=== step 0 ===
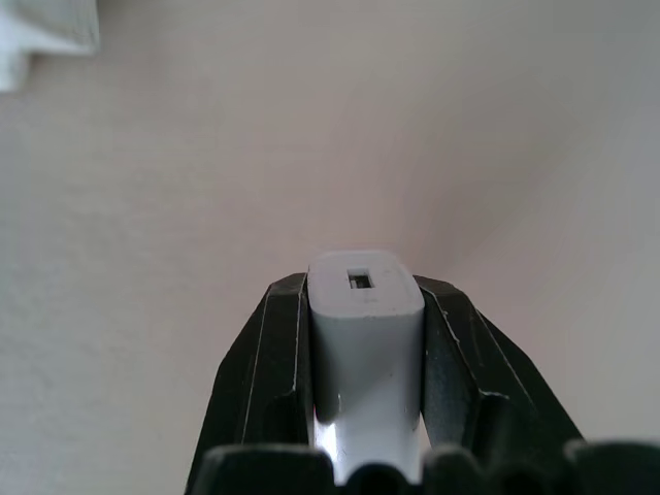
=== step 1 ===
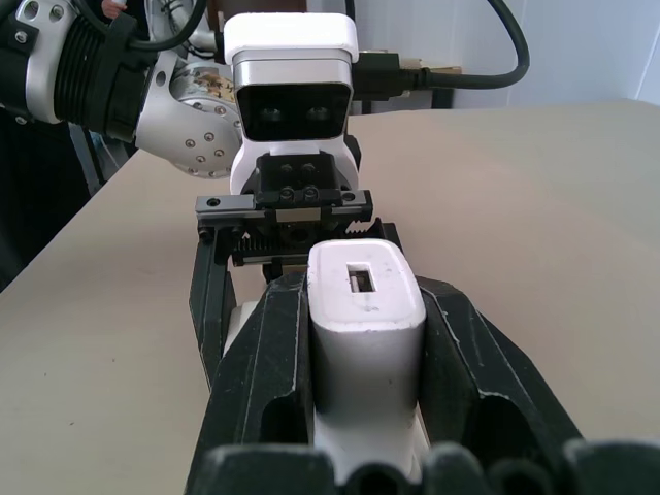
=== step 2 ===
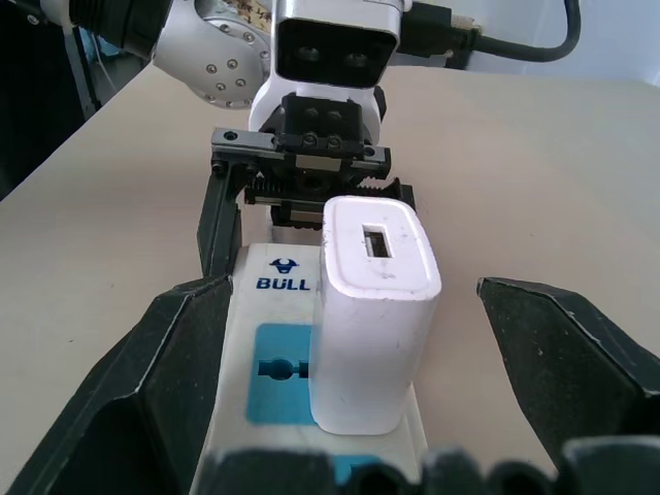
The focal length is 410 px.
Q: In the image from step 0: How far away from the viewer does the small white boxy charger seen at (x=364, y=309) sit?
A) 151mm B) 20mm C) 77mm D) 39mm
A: C) 77mm
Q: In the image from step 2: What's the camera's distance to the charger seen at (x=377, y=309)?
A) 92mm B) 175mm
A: A) 92mm
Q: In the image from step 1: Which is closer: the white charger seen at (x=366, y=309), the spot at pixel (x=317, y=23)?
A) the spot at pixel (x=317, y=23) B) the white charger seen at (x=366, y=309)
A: B) the white charger seen at (x=366, y=309)
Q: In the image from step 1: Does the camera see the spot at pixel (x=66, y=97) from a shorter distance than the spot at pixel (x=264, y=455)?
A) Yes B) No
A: B) No
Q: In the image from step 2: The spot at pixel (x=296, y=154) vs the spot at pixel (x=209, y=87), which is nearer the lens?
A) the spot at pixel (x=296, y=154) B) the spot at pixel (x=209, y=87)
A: A) the spot at pixel (x=296, y=154)
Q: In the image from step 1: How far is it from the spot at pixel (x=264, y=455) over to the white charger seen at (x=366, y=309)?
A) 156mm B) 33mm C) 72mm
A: B) 33mm
